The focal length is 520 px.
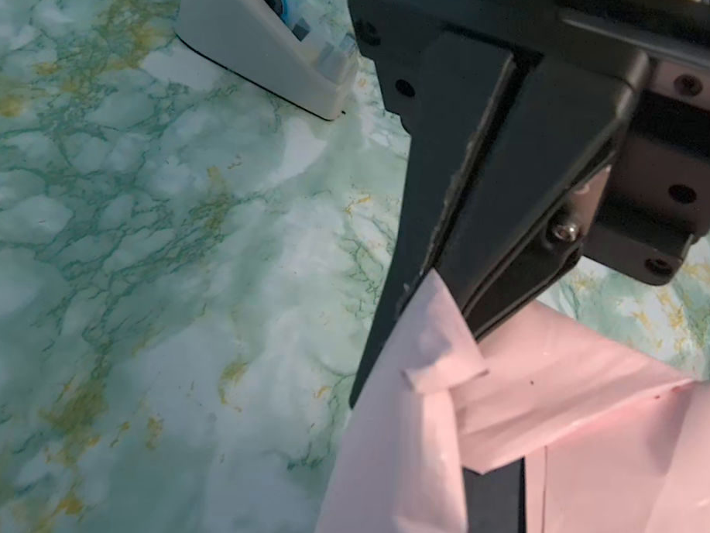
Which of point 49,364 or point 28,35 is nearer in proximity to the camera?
point 49,364

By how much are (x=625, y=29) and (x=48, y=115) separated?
289mm

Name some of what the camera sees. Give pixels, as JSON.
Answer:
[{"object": "gift box", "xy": [496, 530]}]

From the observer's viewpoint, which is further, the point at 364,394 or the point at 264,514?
the point at 264,514

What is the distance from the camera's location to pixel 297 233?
0.31 metres

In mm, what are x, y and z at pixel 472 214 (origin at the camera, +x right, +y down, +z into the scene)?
(25, -10, 107)

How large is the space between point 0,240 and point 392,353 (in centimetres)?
22.0

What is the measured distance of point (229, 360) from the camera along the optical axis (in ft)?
0.82

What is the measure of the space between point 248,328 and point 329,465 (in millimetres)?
74

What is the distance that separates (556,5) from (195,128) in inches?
10.06

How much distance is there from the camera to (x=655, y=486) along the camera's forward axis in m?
0.11

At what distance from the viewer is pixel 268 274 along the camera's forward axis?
0.29 meters

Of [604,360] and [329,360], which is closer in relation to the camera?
[604,360]

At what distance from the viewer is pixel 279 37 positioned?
34.8cm

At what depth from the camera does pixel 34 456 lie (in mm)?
203

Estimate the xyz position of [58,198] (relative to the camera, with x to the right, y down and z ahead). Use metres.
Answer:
(-0.141, -0.030, 0.270)

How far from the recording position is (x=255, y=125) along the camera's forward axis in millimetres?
350

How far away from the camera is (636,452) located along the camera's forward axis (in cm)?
11.2
